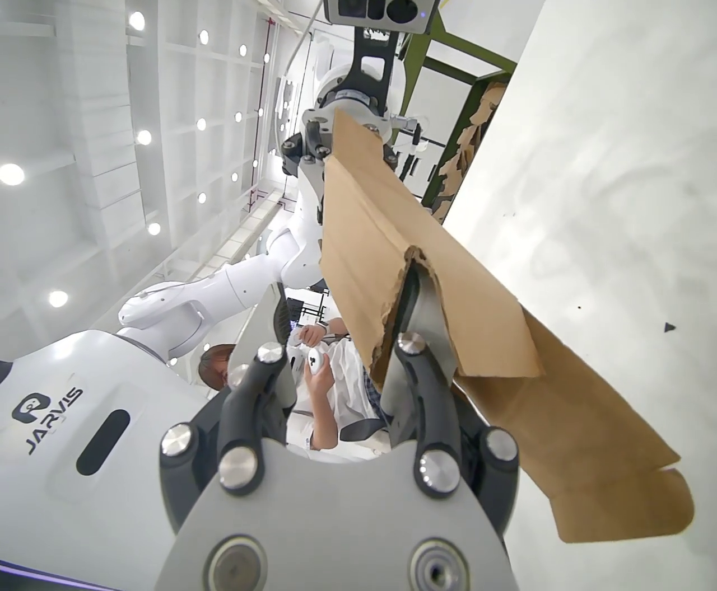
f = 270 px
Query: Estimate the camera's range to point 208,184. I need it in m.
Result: 5.32 metres
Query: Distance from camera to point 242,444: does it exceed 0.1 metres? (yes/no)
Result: no
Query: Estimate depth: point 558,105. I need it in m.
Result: 0.33 metres
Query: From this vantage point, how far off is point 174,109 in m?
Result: 4.08 metres
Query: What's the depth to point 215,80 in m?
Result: 4.63 metres
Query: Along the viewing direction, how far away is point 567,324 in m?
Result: 0.27 metres
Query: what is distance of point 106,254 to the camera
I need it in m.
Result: 3.79 metres
